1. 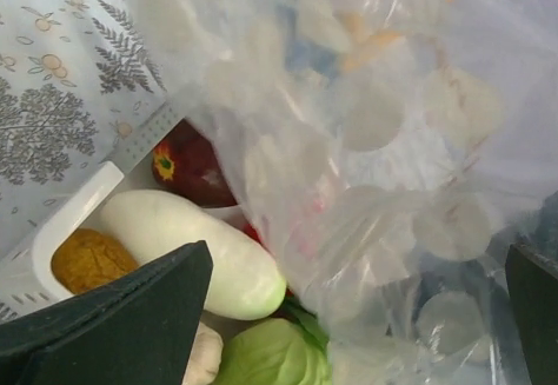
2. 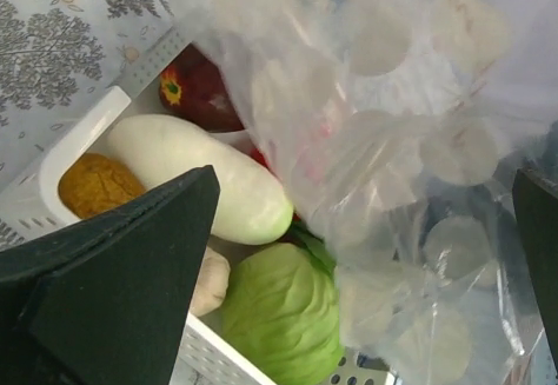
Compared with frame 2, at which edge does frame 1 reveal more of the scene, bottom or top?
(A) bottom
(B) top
(B)
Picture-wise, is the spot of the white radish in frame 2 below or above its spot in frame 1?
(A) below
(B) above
(B)
